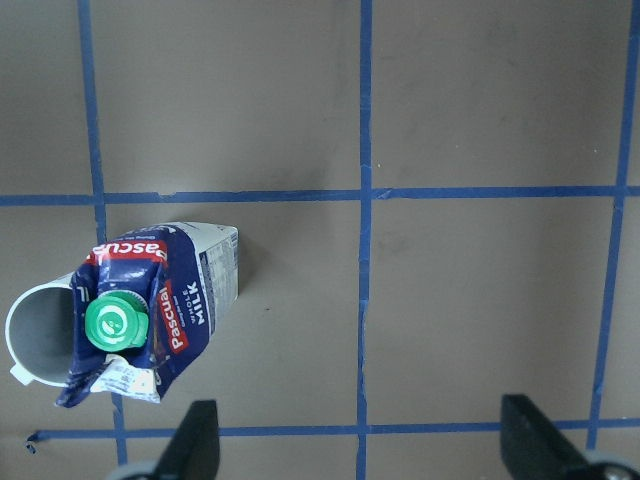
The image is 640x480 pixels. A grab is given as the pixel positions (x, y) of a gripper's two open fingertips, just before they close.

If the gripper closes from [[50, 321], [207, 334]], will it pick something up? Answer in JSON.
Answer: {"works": true}

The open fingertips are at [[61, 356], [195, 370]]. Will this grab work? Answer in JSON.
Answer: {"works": true}

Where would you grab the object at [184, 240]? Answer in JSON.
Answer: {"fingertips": [[58, 356], [197, 366]]}

